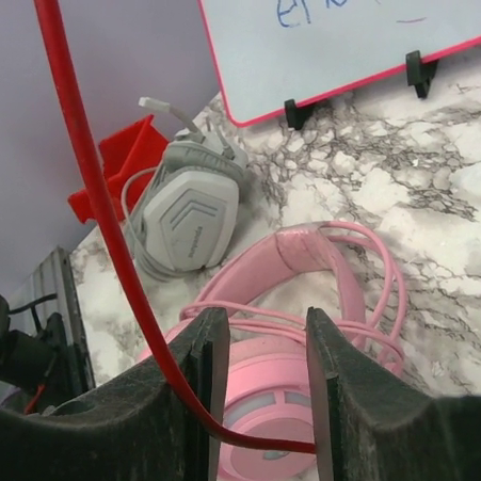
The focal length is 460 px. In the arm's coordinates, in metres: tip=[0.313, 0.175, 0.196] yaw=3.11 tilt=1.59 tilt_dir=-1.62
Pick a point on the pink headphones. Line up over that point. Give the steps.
Pink headphones: pixel (268, 391)
Where the gripper would land: (450, 467)
Gap right in the image ≈ -0.070 m
Gap up in the image ≈ 0.032 m
Image right, in the arm's axes = (cos(yaw), sin(yaw)) = (cos(3.11), sin(3.11)) = (-1.000, 0.032)
Image up, in the arm's axes = (-sin(yaw), cos(yaw)) = (-0.032, -1.000)
Move = gap right × image right + gap up × image up = -0.070 × (-1.000, 0.032) + 0.032 × (-0.032, -1.000) = (0.069, -0.034) m
Goal = tip + move = (0.313, 0.175) + (0.069, -0.034) = (0.382, 0.141) m
Length of the move = √(0.069² + (-0.034)²) = 0.077 m
Lined up to begin with (within 0.02 m)? 0.077 ≥ 0.02, so no
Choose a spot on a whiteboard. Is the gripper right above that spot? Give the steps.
Whiteboard: pixel (300, 50)
Where the gripper would land: (450, 467)
Gap right in the image ≈ -0.038 m
Gap up in the image ≈ 0.429 m
Image right, in the arm's axes = (cos(yaw), sin(yaw)) = (cos(3.11), sin(3.11)) = (-1.000, 0.032)
Image up, in the arm's axes = (-sin(yaw), cos(yaw)) = (-0.032, -1.000)
Move = gap right × image right + gap up × image up = -0.038 × (-1.000, 0.032) + 0.429 × (-0.032, -1.000) = (0.024, -0.430) m
Goal = tip + move = (0.313, 0.175) + (0.024, -0.430) = (0.337, -0.255) m
Length of the move = √(0.024² + (-0.430)²) = 0.431 m
Lined up (within 0.02 m)? 0.431 ≥ 0.02, so no
